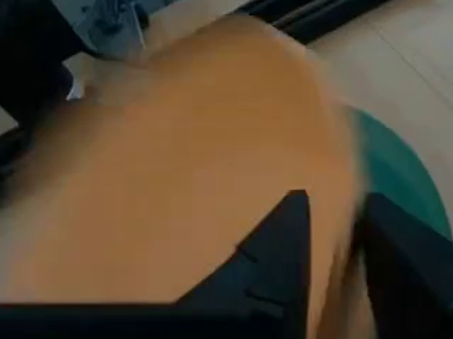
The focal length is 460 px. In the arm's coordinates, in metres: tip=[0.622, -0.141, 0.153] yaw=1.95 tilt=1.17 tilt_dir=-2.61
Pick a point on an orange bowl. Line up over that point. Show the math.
Orange bowl: pixel (170, 175)
Where the gripper would land: below the image
Offset right in the image ≈ -0.062 m
Offset up in the image ≈ 0.042 m
Image right, in the arm's axes = (cos(yaw), sin(yaw)) = (cos(1.95), sin(1.95)) = (-0.370, 0.929)
Image up, in the arm's axes = (-sin(yaw), cos(yaw)) = (-0.929, -0.370)
Move = offset right · image right + offset up · image up = -0.062 · (-0.370, 0.929) + 0.042 · (-0.929, -0.370) = (-0.016, -0.073) m
Goal = tip + move = (0.622, -0.141) + (-0.016, -0.073) = (0.606, -0.214) m
Distance to move = √((-0.016)² + (-0.073)²) = 0.075 m
Lined up before the move (within 0.02 m)? 0.075 ≥ 0.02, so no
